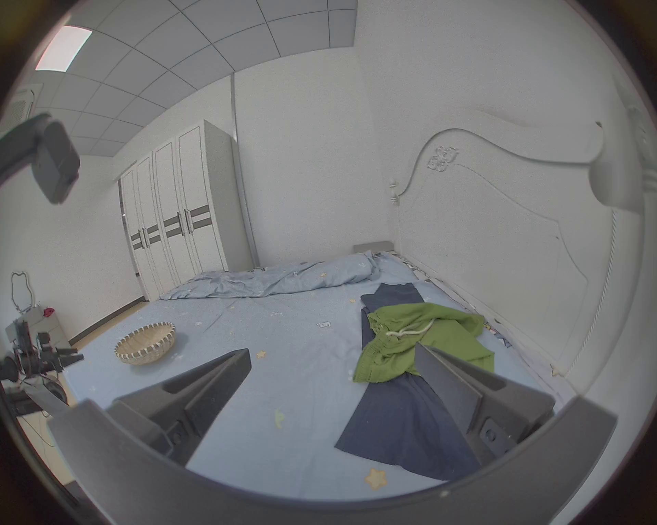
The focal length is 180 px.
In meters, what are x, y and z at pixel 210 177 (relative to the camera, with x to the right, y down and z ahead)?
(-1.063, -0.776, 1.340)

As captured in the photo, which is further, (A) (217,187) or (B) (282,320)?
(A) (217,187)

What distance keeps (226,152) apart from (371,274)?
1.933 metres

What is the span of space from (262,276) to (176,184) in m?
1.399

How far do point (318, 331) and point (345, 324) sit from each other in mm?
95

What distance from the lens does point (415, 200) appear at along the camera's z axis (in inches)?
34.91

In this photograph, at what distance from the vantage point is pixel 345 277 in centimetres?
94.1

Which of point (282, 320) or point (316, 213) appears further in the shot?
point (316, 213)

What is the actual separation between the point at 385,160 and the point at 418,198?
765mm

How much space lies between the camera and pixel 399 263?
1.101 metres

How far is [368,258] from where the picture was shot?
3.648 ft

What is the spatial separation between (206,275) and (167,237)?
0.792 metres

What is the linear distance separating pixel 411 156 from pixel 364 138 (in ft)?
3.620

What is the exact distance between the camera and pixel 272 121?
1601 mm

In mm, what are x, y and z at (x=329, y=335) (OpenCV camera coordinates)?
(5, 237, 554)

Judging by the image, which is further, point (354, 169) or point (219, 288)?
point (354, 169)

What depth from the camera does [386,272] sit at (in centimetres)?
99.0

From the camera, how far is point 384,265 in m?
1.112

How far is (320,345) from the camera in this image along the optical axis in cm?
51.4

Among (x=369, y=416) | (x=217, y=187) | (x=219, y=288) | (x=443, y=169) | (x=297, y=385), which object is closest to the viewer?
(x=369, y=416)

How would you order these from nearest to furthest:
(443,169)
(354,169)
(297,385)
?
(297,385)
(443,169)
(354,169)

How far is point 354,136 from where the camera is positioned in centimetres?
162.3

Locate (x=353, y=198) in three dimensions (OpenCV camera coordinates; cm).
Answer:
(27.6, -69.0, 180.6)
